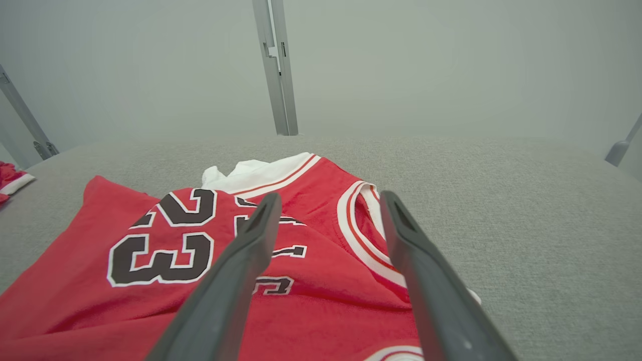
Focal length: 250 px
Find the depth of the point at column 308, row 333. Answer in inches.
6.5 in
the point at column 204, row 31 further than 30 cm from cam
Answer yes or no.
yes
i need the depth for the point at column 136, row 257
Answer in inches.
7.8 in
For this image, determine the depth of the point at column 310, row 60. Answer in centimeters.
67.2 cm
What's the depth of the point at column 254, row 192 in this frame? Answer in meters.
0.294 m
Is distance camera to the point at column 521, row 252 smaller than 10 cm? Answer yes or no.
no
